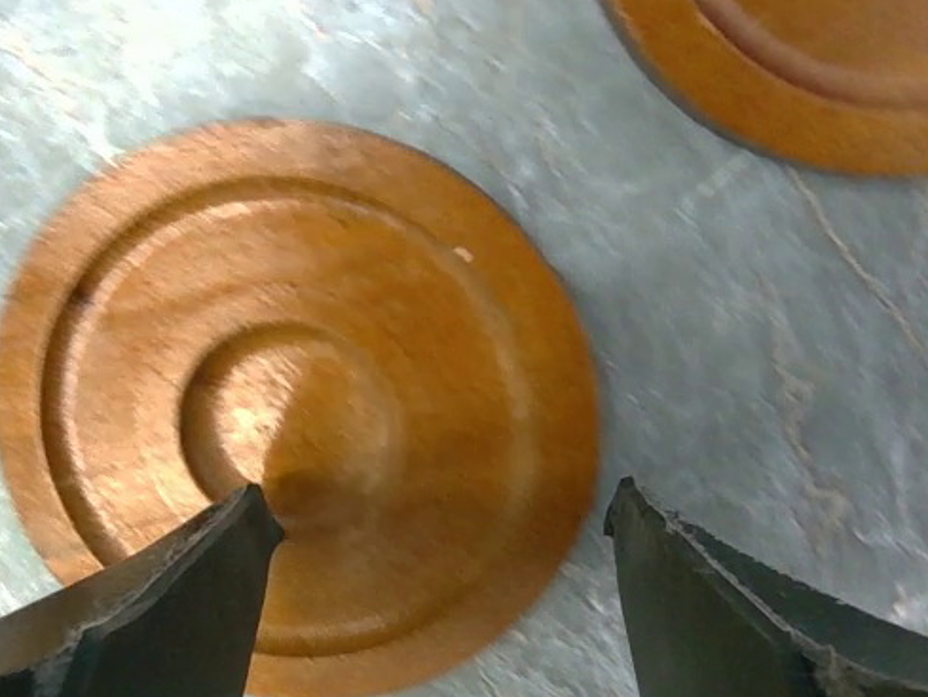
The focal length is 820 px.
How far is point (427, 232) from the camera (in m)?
0.139
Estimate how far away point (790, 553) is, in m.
0.160
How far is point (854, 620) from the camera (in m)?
0.086
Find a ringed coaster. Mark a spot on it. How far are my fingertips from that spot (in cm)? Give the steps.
Where the fingertips would meet: pixel (438, 503), depth ≈ 15.0 cm
Ringed coaster: pixel (293, 323), depth ≈ 14.6 cm
Forward = object depth - fingertip depth = 14.6 - 15.0 = -0.4 cm
Right of the fingertips ≈ -2.6 cm
Down from the fingertips ≈ -3.2 cm
Distance = √(forward² + right² + down²) = √((-0.4)² + (-2.6)² + (-3.2)²) = 4.1 cm
